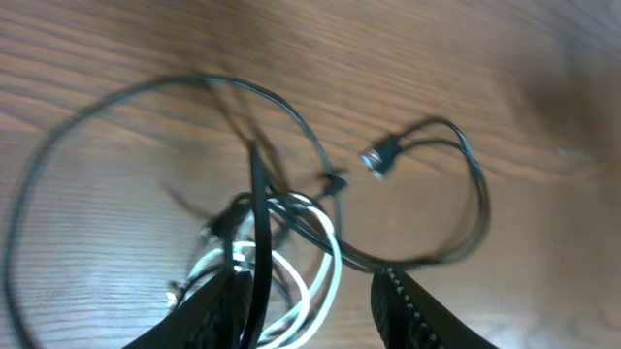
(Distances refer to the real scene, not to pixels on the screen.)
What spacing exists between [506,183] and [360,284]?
225 mm

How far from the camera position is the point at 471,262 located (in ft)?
1.19

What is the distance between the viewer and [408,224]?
326 millimetres

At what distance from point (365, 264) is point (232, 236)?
13.3 centimetres

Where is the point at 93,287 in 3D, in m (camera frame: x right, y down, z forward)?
(-0.155, 0.080, 0.221)

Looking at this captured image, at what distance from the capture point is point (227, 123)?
0.25 meters

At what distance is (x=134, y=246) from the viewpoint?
230mm

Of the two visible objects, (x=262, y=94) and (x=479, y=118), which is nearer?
(x=262, y=94)

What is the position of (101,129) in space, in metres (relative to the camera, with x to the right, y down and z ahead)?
(-0.148, -0.032, 0.219)

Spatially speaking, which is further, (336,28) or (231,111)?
(336,28)

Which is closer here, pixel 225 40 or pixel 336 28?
pixel 225 40

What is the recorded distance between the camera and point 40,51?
0.20 metres

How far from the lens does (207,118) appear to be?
0.25 metres

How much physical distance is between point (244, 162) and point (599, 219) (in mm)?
530

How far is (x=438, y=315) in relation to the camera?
0.219 ft

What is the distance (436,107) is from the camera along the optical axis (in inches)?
13.18

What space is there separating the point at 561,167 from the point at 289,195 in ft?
1.28

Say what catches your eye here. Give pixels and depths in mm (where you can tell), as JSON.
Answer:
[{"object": "black strand", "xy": [258, 233]}, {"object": "white coil", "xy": [325, 257], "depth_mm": 290}]
